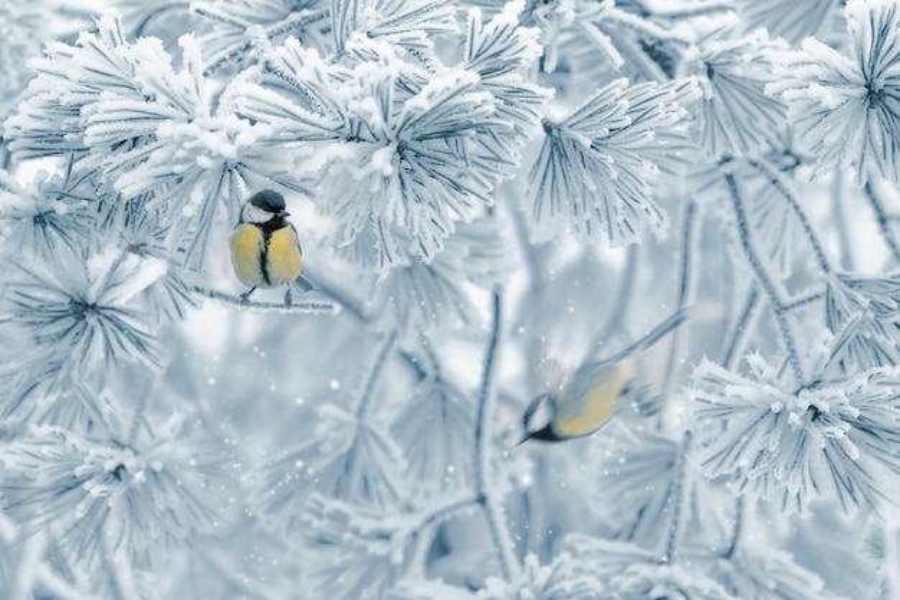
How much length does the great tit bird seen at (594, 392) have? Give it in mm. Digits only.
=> 139
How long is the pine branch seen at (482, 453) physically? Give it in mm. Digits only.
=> 203
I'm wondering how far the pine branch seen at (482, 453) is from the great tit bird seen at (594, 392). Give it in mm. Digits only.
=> 113
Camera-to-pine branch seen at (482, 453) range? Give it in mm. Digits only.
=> 1209
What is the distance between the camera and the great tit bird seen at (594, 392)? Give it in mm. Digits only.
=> 1138
